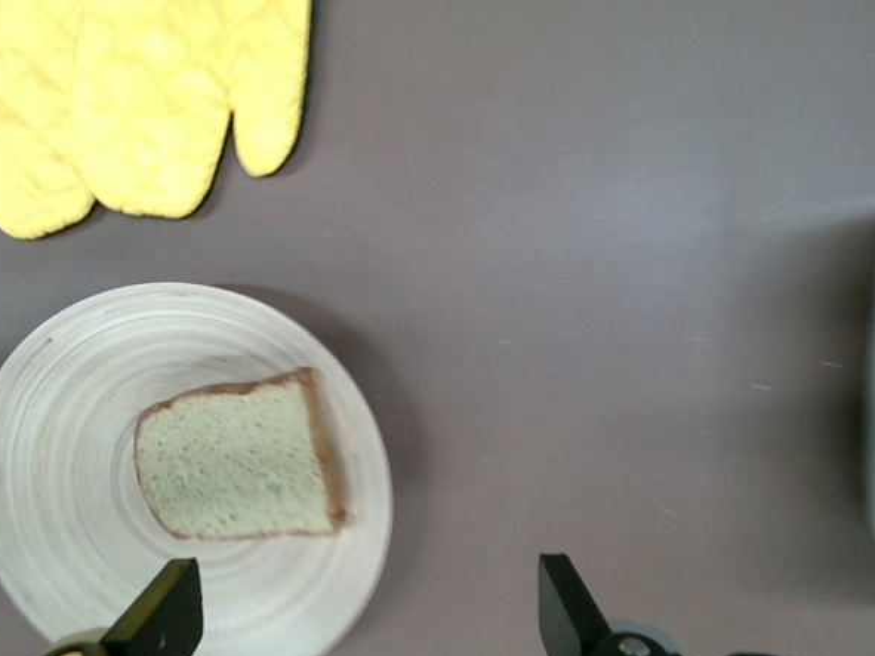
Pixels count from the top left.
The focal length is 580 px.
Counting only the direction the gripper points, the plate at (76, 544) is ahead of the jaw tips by 25.4 cm.
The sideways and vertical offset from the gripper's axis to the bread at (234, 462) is 10.7 cm left and 4.0 cm down.
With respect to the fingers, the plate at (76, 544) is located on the left.
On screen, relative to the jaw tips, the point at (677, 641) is lower.
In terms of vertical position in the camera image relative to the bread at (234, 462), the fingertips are further down.
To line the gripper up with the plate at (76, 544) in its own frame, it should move 23.6 cm left and 11.0 cm down.
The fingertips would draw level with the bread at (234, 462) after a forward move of 23.0 cm.
